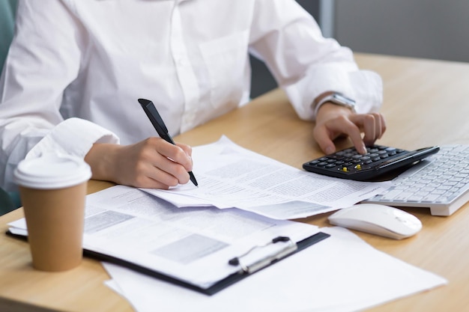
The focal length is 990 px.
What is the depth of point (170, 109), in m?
1.501
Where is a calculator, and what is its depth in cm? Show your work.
Location: (367, 162)
Edges: (304, 168), (439, 149)
Apparent size = √((439 - 304)² + (168 - 149)²) = 136 px
Actual size ≈ 17.3 cm
Depth = focal length · actual size / apparent size = 990 · 17.3 / 136 = 125.9 cm
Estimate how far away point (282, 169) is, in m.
1.284
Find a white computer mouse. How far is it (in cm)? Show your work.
Location: (377, 220)
Edges: (330, 215), (421, 226)
Apparent size = √((421 - 330)² + (226 - 215)²) = 92 px
Actual size ≈ 10.0 cm
Depth = focal length · actual size / apparent size = 990 · 10.0 / 92 = 107.6 cm
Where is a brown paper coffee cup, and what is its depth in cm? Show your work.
Location: (54, 208)
Edges: (51, 154), (57, 269)
Apparent size = √((57 - 51)² + (269 - 154)²) = 115 px
Actual size ≈ 11.4 cm
Depth = focal length · actual size / apparent size = 990 · 11.4 / 115 = 98.1 cm
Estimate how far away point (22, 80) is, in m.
1.332
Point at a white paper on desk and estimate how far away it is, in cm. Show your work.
Location: (176, 235)
Edges: (10, 224), (315, 233)
Apparent size = √((315 - 10)² + (233 - 224)²) = 305 px
Actual size ≈ 33.0 cm
Depth = focal length · actual size / apparent size = 990 · 33.0 / 305 = 107.1 cm
